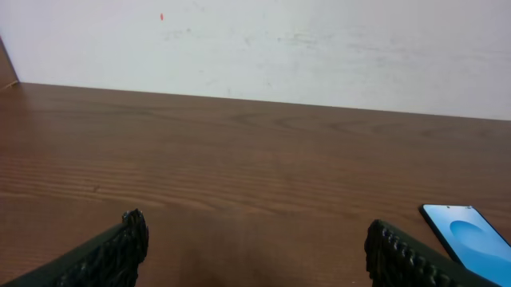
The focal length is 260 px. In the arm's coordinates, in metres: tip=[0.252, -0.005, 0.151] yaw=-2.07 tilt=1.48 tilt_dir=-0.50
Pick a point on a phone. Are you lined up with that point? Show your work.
Phone: at (476, 246)
Spot straight below the gripper: below the image
Gap right in the image ≈ 0.263 m
Gap up in the image ≈ 0.126 m
Image right, in the arm's axes = (cos(yaw), sin(yaw)) = (cos(-2.07), sin(-2.07)) = (-0.479, -0.878)
Image up, in the arm's axes = (-sin(yaw), cos(yaw)) = (0.878, -0.479)
Move = gap right × image right + gap up × image up = 0.263 × (-0.479, -0.878) + 0.126 × (0.878, -0.479) = (-0.015, -0.291) m
Goal = tip + move = (0.252, -0.005) + (-0.015, -0.291) = (0.237, -0.296) m
Distance to move = √((-0.015)² + (-0.291)²) = 0.291 m
Lined up (within 0.02 m)? 0.291 ≥ 0.02, so no
